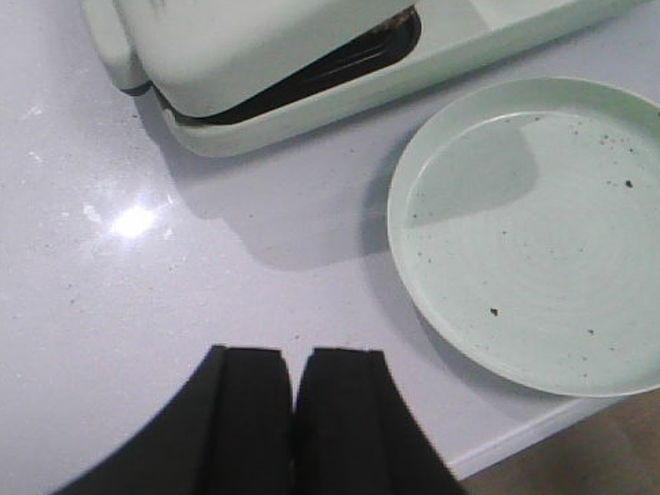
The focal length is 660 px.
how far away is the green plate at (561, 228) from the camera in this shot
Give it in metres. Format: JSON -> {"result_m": 0.37}
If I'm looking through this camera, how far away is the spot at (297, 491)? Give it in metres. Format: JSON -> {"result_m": 0.09}
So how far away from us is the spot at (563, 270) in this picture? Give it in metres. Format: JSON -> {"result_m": 0.36}
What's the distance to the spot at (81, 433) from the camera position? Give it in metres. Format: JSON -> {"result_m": 0.34}
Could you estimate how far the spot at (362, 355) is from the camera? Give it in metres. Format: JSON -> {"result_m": 0.11}
